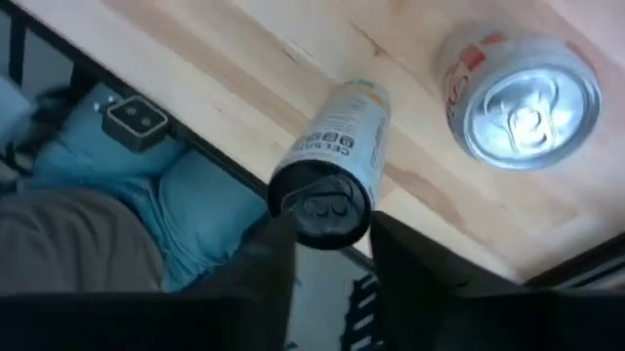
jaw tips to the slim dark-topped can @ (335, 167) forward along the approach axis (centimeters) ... 4
